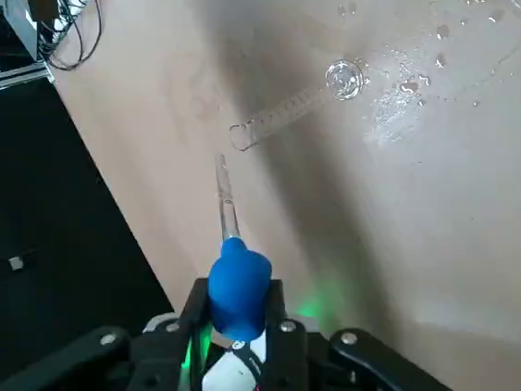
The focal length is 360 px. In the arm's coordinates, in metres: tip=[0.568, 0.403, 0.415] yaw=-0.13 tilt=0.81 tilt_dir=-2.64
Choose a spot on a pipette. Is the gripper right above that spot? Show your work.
Pipette: pixel (237, 281)
Spot straight below the gripper: (476, 72)
Gap right in the image ~ 0.006 m, ignoring height (the point only appears left of the landing spot because of the viewpoint)
Gap up in the image ~ 0.021 m, ignoring height (the point only appears below the landing spot because of the viewpoint)
Image right, in the arm's axes = (cos(yaw), sin(yaw)) = (cos(-0.13), sin(-0.13)) = (0.992, -0.130)
Image up, in the arm's axes = (-sin(yaw), cos(yaw)) = (0.130, 0.992)
Move = gap right * image right + gap up * image up = 0.006 * (0.992, -0.130) + 0.021 * (0.130, 0.992) = (0.009, 0.020) m
New position = tip + move = (0.568, 0.403) + (0.009, 0.020) = (0.577, 0.423) m
Distance to move = sqrt(0.009**2 + 0.020**2) = 0.022 m
Lined up (within 0.02 m)? 0.022 >= 0.02, so no
